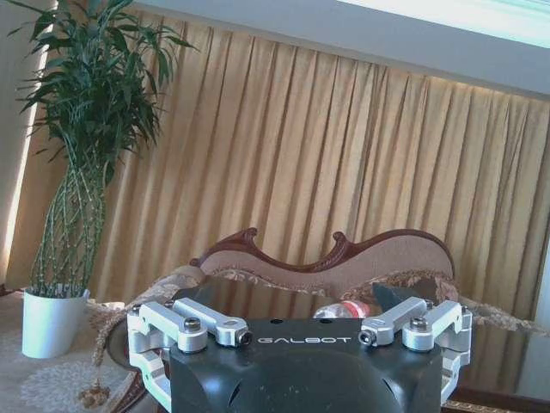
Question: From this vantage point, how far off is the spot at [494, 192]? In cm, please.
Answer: The spot at [494, 192] is at a depth of 276cm.

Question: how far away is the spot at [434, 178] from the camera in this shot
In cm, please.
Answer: The camera depth at the spot at [434, 178] is 281cm.

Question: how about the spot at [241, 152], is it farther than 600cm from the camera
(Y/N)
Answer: N

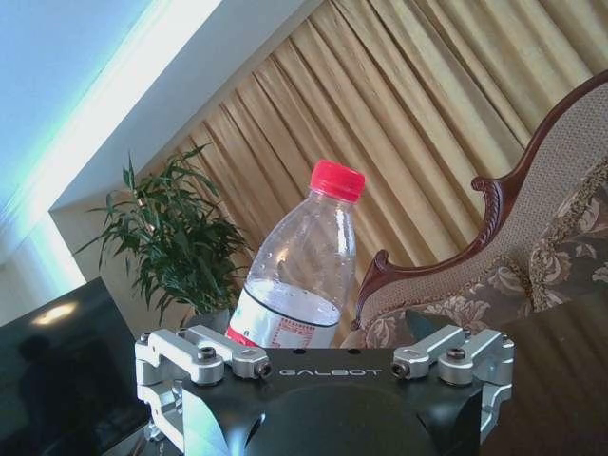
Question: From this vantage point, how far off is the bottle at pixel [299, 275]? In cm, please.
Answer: The bottle at pixel [299, 275] is at a depth of 21cm.

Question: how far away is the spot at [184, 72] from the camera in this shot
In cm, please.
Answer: The camera depth at the spot at [184, 72] is 204cm.

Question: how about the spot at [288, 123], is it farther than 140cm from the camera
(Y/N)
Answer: Y

